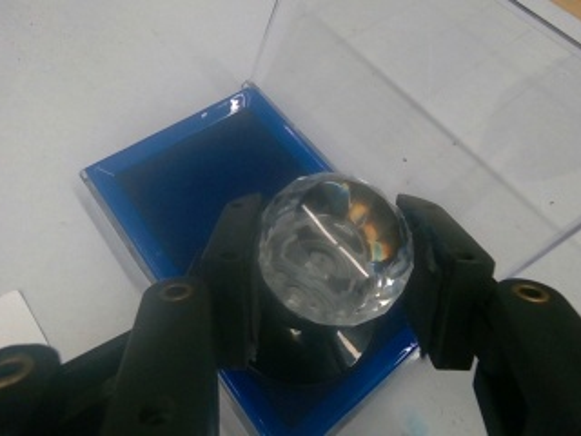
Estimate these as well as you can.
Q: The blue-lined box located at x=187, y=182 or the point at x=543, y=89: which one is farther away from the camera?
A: the point at x=543, y=89
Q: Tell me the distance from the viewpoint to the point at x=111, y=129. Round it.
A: 0.19 m
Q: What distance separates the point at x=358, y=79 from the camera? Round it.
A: 0.22 m
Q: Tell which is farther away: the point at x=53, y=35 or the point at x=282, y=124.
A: the point at x=53, y=35
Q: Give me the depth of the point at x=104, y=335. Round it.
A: 0.15 m
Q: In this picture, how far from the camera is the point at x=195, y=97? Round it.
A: 0.20 m
